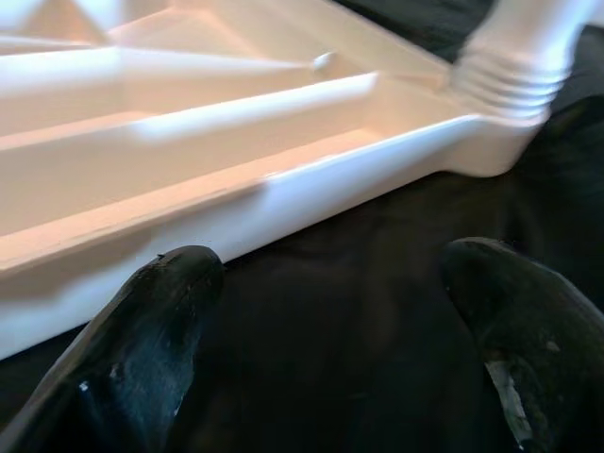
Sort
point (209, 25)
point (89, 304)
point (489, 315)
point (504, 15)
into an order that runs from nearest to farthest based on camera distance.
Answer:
point (489, 315) < point (89, 304) < point (504, 15) < point (209, 25)

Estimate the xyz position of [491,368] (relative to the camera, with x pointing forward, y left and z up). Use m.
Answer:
(0.081, -0.040, -0.031)

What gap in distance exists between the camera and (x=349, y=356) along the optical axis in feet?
0.37

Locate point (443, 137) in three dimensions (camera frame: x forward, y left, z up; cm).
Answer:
(16.2, -6.0, 3.6)

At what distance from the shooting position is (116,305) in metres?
0.07

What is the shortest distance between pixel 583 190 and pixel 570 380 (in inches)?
5.97

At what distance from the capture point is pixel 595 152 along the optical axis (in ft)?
0.66

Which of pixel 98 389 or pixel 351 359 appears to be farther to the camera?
pixel 351 359

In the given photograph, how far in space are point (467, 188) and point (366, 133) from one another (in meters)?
0.06

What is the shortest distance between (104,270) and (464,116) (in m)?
0.15

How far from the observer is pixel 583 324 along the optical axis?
0.203 feet

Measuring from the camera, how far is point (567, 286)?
0.228 ft

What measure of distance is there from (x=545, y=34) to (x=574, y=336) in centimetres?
14.7

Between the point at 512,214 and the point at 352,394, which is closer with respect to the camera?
the point at 352,394

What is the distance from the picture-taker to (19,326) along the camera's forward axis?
0.10m

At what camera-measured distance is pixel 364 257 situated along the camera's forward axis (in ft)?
0.48

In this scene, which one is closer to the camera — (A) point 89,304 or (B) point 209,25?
(A) point 89,304

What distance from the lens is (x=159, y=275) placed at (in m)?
0.07

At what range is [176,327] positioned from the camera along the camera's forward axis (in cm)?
7.2

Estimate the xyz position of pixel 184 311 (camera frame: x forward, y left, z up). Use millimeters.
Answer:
(75, 23, -18)

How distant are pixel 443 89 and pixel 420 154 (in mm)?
53

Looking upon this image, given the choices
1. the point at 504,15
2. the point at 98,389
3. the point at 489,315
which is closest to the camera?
the point at 98,389

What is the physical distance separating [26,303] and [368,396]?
9.4 cm
